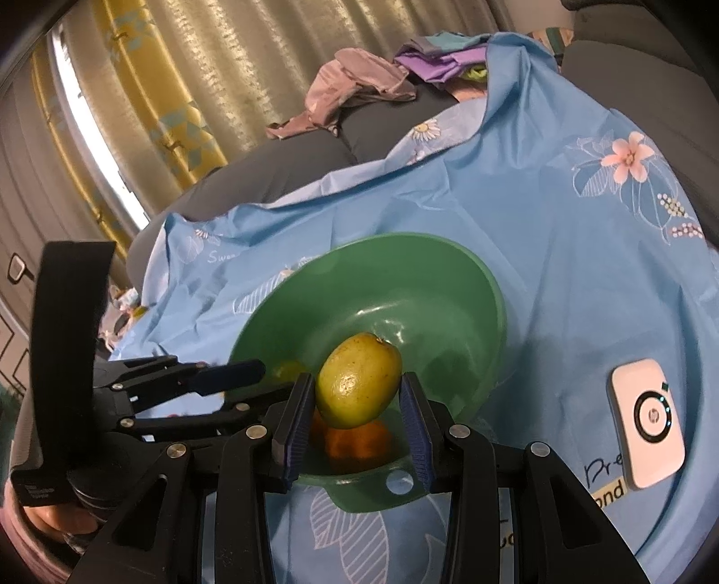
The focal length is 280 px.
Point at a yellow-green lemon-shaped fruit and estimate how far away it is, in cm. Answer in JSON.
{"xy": [358, 380], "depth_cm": 10.5}
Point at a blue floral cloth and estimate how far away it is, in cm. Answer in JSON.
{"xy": [573, 207], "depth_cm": 29.5}
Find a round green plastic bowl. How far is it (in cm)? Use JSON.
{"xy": [418, 290], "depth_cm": 25.1}
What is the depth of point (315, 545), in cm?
14.2
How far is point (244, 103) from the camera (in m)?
0.761
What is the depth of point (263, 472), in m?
0.063
